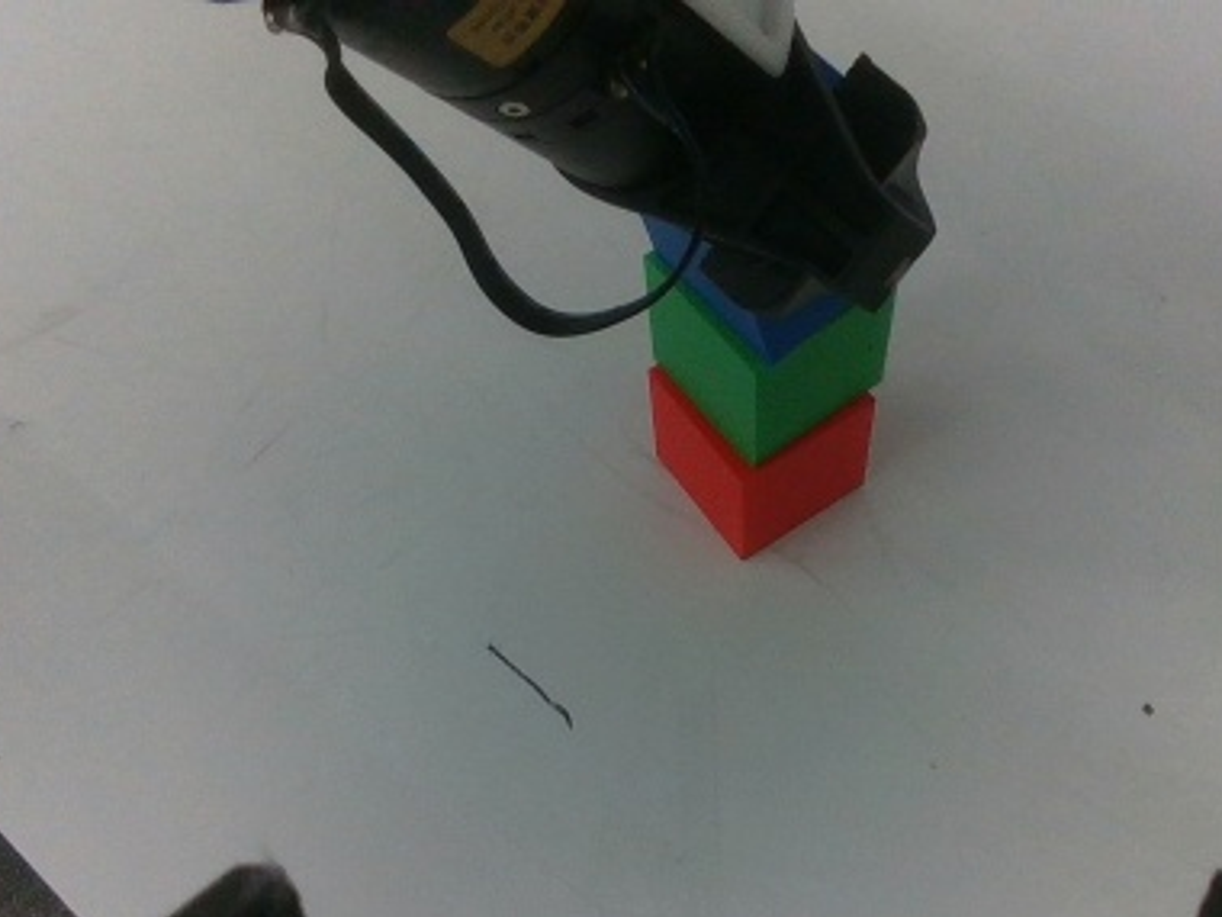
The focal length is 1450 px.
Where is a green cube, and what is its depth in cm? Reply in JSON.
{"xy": [770, 400], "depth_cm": 39.0}
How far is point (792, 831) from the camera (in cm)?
42.5
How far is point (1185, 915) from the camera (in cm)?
41.0
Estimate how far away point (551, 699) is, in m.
0.45
